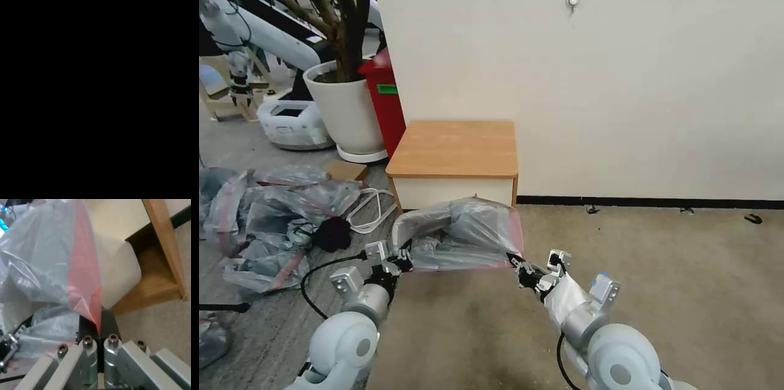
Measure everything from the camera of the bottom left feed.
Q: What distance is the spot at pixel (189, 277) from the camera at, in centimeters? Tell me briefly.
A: It's 51.7 cm away.
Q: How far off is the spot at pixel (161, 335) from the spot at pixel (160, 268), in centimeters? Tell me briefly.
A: Somewhere around 20.0 cm.
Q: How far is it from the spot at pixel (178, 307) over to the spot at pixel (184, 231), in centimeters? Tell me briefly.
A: Just about 31.0 cm.
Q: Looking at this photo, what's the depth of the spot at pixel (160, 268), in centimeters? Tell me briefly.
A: About 53.8 cm.
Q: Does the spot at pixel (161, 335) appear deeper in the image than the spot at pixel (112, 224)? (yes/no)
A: yes
